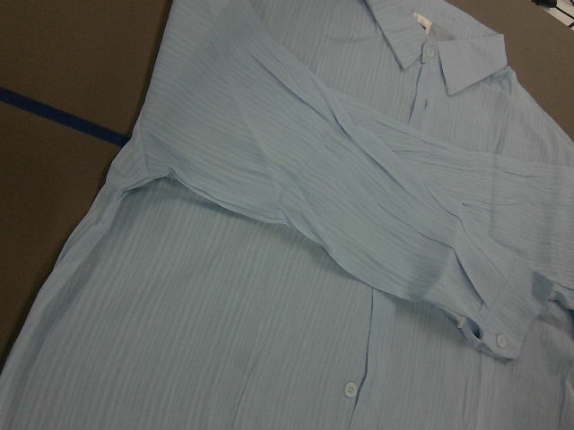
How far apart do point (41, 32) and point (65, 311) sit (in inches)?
8.28

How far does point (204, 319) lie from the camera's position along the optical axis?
1.052ft

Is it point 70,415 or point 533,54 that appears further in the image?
point 533,54

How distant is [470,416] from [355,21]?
0.412m

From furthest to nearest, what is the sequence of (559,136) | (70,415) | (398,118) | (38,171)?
(559,136) > (398,118) > (38,171) > (70,415)

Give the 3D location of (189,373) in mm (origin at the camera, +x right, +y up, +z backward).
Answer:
(-73, -116, -310)

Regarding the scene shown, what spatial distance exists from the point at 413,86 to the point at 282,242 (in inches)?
9.20

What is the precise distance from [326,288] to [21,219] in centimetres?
23.9

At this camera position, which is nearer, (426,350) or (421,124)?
(426,350)

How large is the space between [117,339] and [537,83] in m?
0.565

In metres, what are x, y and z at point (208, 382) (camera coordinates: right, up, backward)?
(-0.059, -0.124, -0.314)

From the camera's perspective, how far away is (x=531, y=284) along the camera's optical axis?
45.5cm

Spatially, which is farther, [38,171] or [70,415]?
[38,171]

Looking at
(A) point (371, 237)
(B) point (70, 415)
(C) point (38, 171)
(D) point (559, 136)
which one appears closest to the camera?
(B) point (70, 415)

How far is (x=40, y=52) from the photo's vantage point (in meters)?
0.313

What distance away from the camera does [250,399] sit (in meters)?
0.323

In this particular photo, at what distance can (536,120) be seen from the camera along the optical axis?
518mm

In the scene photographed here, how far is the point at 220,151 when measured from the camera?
1.154 ft

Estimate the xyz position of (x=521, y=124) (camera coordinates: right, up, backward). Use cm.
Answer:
(28.4, 11.2, -50.5)

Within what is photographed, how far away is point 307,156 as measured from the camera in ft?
1.253

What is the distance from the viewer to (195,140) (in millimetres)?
346

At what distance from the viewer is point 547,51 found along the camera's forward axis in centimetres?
55.6

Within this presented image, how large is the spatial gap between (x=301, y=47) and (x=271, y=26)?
0.114 ft
